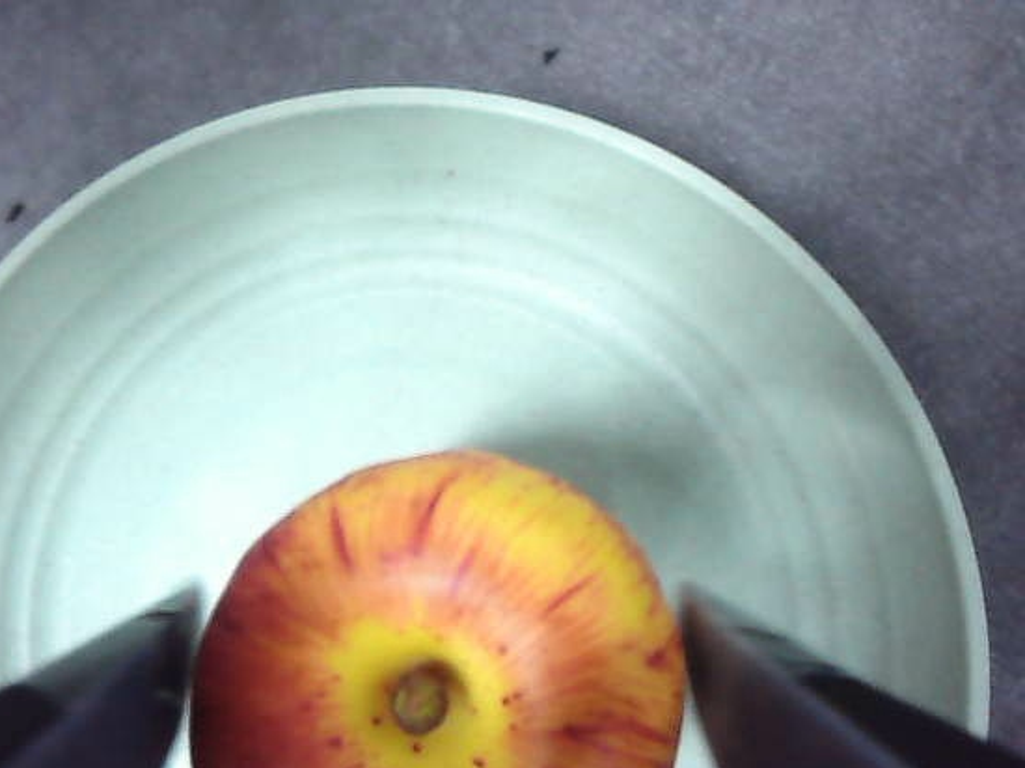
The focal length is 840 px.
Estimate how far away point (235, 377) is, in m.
0.18
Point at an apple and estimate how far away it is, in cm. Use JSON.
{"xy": [448, 644], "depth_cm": 9.9}
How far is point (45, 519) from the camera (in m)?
0.17
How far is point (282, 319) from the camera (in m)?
0.17
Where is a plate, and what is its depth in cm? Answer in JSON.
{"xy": [330, 284], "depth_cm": 17.4}
